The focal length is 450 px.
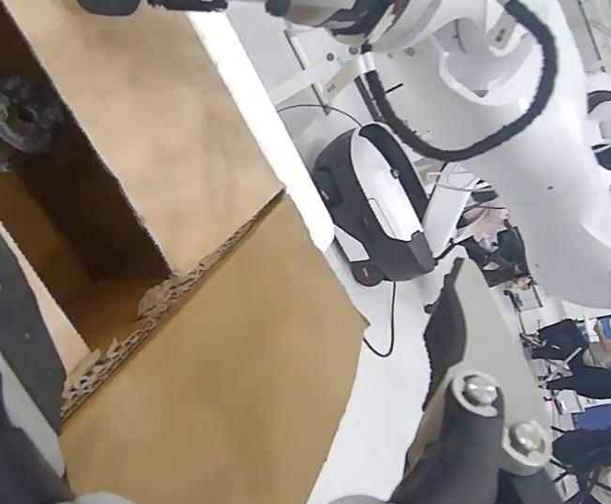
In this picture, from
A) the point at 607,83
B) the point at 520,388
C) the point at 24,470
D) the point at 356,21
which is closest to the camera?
the point at 24,470

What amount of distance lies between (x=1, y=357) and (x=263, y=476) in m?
0.172

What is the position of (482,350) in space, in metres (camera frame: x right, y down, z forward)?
(0.036, 0.020, 0.098)

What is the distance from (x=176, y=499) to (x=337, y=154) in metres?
1.861

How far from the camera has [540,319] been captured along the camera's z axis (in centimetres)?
532.6

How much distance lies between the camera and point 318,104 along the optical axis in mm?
2356

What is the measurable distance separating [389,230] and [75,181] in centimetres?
169.0

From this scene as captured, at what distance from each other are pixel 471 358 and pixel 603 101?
190.6 centimetres

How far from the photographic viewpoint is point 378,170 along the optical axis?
196.6 centimetres

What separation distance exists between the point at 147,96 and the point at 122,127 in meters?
0.031

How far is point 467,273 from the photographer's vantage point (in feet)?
0.386

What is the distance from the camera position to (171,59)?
261 millimetres

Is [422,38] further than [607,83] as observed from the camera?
No

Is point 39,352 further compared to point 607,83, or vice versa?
point 607,83

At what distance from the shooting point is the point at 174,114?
0.252 m

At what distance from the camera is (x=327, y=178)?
78.21 inches

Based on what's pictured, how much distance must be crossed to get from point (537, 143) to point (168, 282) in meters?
0.274

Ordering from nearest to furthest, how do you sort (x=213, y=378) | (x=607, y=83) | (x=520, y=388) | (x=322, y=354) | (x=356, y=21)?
(x=520, y=388), (x=213, y=378), (x=356, y=21), (x=322, y=354), (x=607, y=83)

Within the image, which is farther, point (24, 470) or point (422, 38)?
point (422, 38)

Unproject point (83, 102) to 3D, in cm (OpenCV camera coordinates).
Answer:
(-10.8, -7.4, 20.3)

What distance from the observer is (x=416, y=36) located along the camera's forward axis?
0.875ft

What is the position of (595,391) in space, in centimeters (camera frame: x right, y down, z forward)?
(289.8, 140.0, 491.0)

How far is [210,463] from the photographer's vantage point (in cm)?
19.6
